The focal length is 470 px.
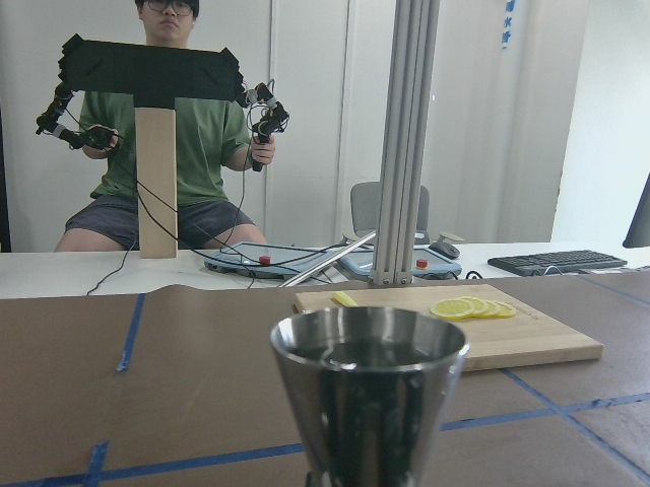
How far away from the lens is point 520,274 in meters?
1.29

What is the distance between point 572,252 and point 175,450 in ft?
4.88

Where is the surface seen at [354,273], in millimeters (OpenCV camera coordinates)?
(72, 67, 1151)

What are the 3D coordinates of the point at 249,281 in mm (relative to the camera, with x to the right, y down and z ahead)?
(-180, 84, 1115)

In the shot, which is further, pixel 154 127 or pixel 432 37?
pixel 154 127

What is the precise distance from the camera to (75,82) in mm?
1143

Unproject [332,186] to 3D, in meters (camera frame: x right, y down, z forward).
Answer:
(0.041, -0.352, 2.770)

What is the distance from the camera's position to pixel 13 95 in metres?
2.15

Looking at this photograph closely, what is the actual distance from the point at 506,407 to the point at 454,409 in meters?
0.05

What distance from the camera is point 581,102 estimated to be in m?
2.33

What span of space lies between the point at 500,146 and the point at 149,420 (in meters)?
2.69

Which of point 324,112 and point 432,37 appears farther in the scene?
point 324,112

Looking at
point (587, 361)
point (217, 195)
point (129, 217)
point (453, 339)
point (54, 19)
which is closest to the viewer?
point (453, 339)

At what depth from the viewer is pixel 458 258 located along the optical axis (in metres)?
1.46

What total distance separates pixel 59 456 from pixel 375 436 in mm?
285

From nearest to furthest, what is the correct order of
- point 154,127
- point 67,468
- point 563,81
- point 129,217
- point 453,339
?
1. point 453,339
2. point 67,468
3. point 154,127
4. point 129,217
5. point 563,81

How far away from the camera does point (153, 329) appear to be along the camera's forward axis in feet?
1.91

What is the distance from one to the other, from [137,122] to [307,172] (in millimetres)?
1563

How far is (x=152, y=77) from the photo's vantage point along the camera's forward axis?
1.18 meters

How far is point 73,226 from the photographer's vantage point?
1.44 m

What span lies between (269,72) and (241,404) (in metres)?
2.36

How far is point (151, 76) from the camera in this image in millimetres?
1175
